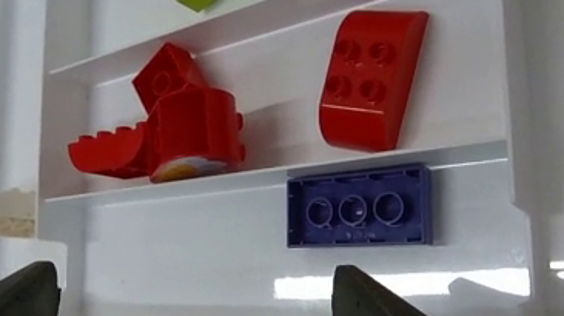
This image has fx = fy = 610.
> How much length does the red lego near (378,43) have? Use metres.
About 0.059 m
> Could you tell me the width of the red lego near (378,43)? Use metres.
About 0.036 m
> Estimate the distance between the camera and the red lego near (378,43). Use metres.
About 0.248 m
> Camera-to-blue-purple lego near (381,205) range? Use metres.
About 0.252 m
